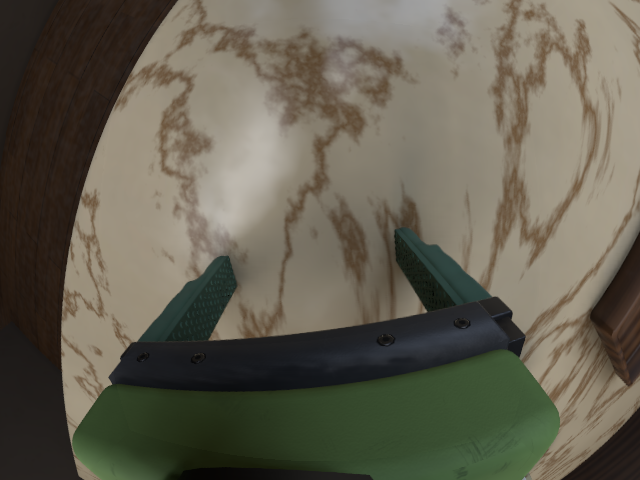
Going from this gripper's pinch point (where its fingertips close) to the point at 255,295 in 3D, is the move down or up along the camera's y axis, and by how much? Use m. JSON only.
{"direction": "down", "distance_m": 0.027}

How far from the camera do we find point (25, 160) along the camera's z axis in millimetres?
829

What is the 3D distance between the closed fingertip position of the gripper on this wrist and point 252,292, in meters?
0.050

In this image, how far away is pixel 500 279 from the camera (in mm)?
192

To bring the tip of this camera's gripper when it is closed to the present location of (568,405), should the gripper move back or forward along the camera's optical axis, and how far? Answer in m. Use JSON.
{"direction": "forward", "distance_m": 0.086}

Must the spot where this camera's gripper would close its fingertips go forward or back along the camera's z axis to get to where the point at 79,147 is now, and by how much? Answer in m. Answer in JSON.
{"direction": "forward", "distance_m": 0.648}

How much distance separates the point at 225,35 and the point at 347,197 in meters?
0.133

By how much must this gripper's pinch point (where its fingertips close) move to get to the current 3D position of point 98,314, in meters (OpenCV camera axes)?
(-0.208, 0.059, 0.021)

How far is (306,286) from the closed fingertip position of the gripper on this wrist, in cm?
2.1

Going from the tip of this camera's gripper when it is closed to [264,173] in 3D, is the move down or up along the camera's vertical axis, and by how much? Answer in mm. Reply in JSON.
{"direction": "up", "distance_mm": 54}

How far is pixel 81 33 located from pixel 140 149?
52.47 inches

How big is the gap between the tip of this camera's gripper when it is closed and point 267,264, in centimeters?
3.1

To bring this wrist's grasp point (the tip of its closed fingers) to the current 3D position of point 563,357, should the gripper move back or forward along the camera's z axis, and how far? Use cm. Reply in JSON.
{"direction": "forward", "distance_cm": 4.3}

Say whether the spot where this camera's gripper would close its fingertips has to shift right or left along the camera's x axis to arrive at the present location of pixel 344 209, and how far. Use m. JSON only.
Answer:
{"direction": "right", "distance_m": 0.020}

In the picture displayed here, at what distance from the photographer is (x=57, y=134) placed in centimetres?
80.6

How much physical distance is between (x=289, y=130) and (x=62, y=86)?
1402 millimetres

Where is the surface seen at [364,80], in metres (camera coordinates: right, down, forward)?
(0.027, -0.096, 0.149)

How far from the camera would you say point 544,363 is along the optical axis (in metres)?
0.229

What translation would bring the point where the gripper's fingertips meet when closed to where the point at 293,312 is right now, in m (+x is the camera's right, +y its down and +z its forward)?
(-0.014, 0.040, 0.014)

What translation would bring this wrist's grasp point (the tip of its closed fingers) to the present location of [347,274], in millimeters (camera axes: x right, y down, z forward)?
(24, 11, 4)
